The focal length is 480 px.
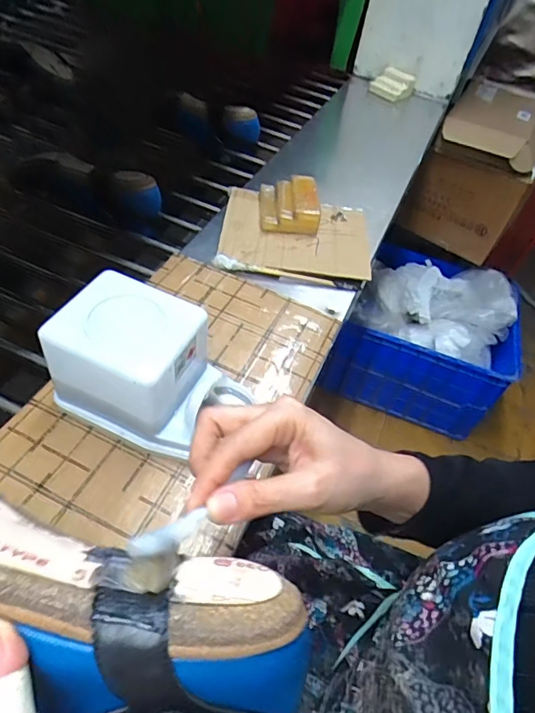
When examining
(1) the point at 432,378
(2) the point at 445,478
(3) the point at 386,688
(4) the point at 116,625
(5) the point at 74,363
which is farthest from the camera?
(1) the point at 432,378

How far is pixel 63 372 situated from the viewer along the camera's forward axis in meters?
0.402

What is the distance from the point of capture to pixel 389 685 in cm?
20.2

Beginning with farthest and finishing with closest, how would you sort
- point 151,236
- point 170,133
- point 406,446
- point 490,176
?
point 406,446 > point 490,176 > point 170,133 > point 151,236

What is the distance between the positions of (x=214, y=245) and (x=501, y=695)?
577 mm

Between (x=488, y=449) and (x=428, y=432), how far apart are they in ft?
0.603

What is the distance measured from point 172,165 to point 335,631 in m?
0.937

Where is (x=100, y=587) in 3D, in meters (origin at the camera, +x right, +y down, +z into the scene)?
(-0.066, 0.092, 0.191)

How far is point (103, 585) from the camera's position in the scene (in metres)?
0.191

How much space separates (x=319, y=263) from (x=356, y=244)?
0.282 feet

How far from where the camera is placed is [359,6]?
42.58 inches

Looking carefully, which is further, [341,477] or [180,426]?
[180,426]

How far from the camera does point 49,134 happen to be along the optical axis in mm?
1019

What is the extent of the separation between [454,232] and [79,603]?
1.450 meters

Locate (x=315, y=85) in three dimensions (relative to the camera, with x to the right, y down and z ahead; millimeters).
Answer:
(122, -687, 1192)

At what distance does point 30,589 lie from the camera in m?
0.181

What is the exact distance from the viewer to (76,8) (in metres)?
1.340

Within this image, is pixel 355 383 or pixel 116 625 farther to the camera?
pixel 355 383

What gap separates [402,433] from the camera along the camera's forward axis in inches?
60.20

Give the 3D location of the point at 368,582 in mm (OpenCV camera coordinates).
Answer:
(95, 212, 450)

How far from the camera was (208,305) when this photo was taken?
56.7 centimetres

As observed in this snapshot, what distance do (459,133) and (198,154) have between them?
25.27 inches

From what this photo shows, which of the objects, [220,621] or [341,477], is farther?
[341,477]
